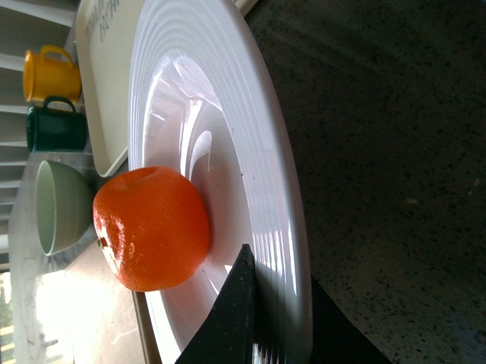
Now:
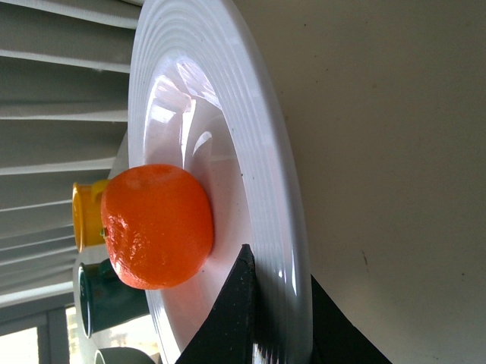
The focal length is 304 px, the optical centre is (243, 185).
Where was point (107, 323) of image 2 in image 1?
[47, 142]
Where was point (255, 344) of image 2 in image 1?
moved
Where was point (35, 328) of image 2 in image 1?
out of view
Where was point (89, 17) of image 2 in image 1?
out of view
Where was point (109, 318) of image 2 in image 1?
[49, 138]
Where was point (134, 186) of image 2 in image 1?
moved
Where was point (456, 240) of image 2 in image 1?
out of view
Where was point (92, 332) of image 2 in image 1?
[35, 146]
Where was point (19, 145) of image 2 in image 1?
out of view
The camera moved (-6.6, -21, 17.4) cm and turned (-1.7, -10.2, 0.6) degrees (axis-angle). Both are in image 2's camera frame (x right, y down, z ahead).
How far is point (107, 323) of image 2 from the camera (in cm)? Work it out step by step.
Same point in image 1: (47, 142)
Lens distortion: small
Corrected for the turn = (47, 142) rotated by (1.7, 10.2, -0.6) degrees = (115, 139)
Parallax in y = 139 - 323 = -184 px
Pixels from centre = 139 - 185 = -46 px
Depth = (focal length × move down - pixels from centre × move ahead) / parallax = (304 × (-21) - (-46) × 17.4) / (-184) = (-6384 - (-800.4)) / (-184) = -5583.6 / (-184) = 30.3 cm
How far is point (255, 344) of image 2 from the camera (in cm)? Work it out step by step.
Same point in image 1: it moved, so can't triangulate
Depth ≈ 8.6 cm
